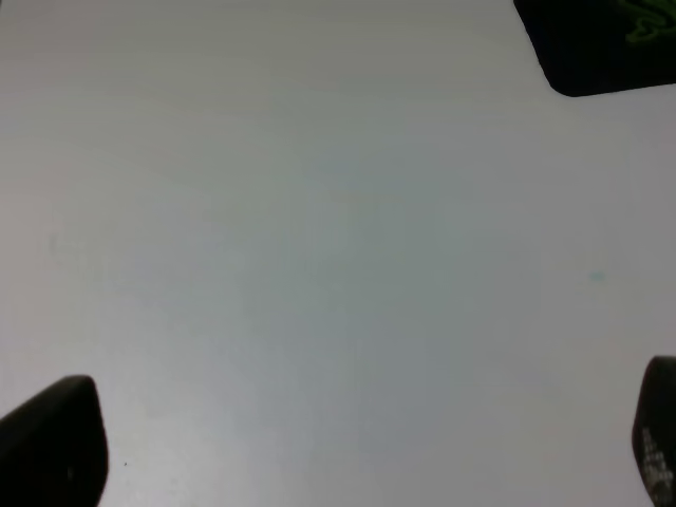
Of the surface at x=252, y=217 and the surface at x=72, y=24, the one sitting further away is the surface at x=72, y=24.
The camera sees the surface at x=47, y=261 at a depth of 39.9 cm.
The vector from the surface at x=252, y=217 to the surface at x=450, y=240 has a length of 12.7 cm.
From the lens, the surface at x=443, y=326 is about 37.0 cm away.
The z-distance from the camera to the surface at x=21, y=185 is 43.1 cm.
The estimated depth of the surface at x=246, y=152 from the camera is 44.3 cm.
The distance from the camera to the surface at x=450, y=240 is 40.2 cm.
